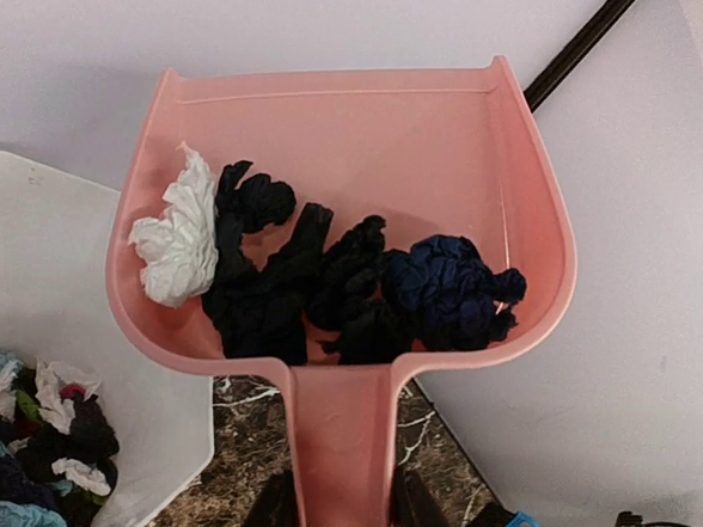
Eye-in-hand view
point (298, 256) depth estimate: 13 centimeters
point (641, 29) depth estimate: 52 centimeters
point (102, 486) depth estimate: 24 centimeters
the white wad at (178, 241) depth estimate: 12 centimeters
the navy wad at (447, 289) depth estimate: 12 centimeters
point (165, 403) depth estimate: 21 centimeters
